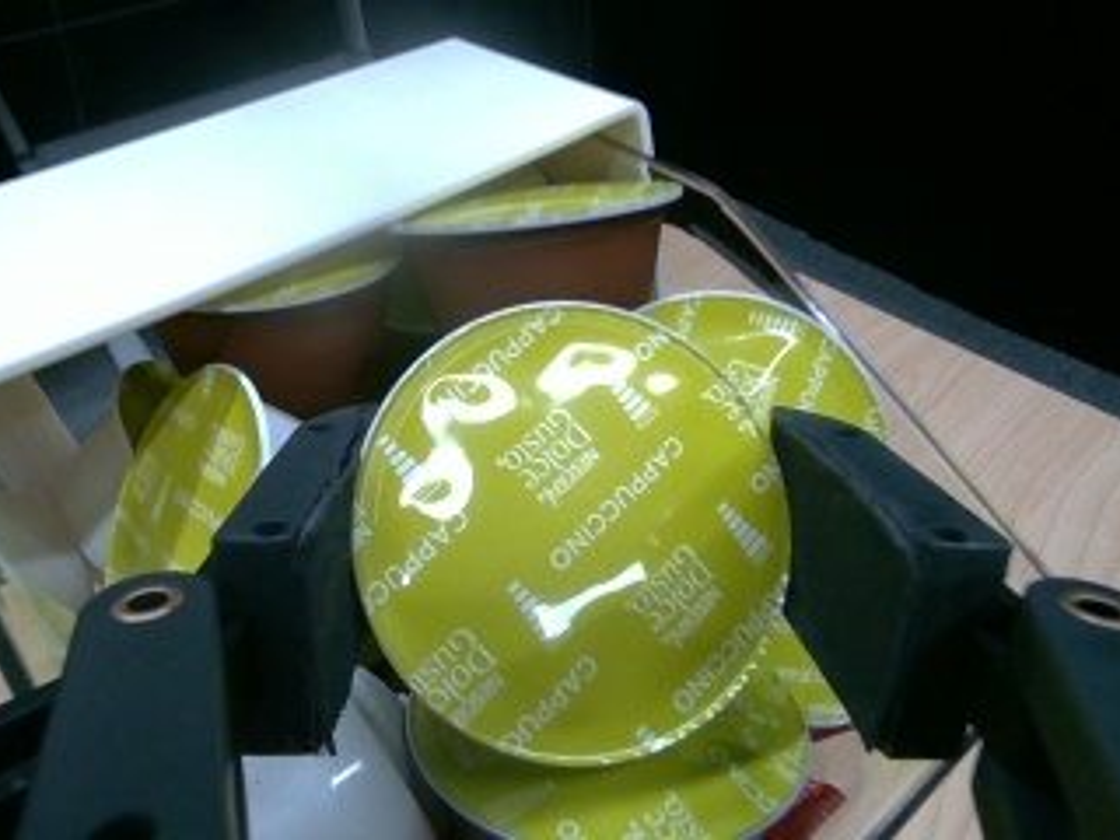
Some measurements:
Operator: Find the true width of the yellow-lidded cappuccino capsule. Report lengths in centimeters. Roughly is fine. Leave out the unit.
Robot: 5
Operator: If I'm looking through this camera, how far away is the white capsule box? Report lengths in centimeters. Roughly is fine. Leave out the unit.
Robot: 13
Operator: What's the z-distance of the yellow-lidded cappuccino capsule from the camera? Report lengths in centimeters. Roughly is fine. Leave out the unit.
Robot: 8
